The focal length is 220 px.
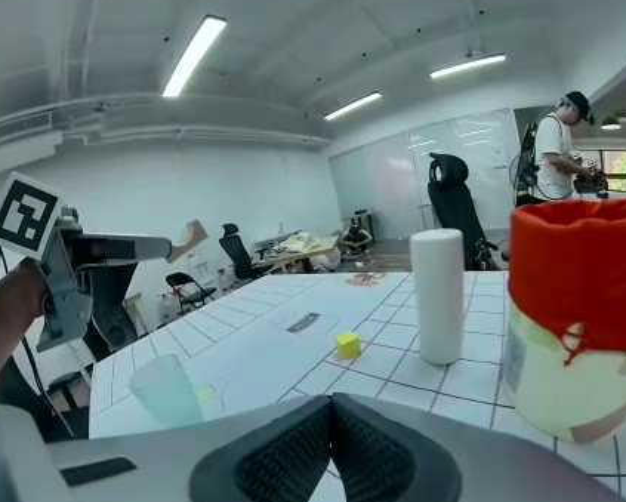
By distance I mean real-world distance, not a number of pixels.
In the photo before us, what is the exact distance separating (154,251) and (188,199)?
3.85 m

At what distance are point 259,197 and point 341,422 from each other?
181.09 inches

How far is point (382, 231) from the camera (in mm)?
5213

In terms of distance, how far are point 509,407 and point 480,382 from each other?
0.05 meters

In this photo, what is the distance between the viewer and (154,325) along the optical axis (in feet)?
9.18

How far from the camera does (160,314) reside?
2895 millimetres

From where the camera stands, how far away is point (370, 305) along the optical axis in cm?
48.6

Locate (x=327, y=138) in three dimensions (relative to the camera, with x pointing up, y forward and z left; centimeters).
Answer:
(286.2, 548.0, -33.5)

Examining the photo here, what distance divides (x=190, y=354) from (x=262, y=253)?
342.9 centimetres

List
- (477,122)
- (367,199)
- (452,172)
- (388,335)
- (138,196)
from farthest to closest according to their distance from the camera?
(367,199) > (477,122) > (138,196) > (452,172) > (388,335)

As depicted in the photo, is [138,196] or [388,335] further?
[138,196]

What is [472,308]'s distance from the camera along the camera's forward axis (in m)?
0.35

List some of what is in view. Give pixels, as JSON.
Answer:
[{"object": "container", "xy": [600, 288]}]

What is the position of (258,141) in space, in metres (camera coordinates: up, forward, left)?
(2.328, 4.587, 1.172)

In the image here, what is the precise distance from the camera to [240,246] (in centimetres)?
352.5

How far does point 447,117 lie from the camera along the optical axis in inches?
145.71

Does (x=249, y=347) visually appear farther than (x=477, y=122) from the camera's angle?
No

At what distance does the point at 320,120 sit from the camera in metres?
5.38
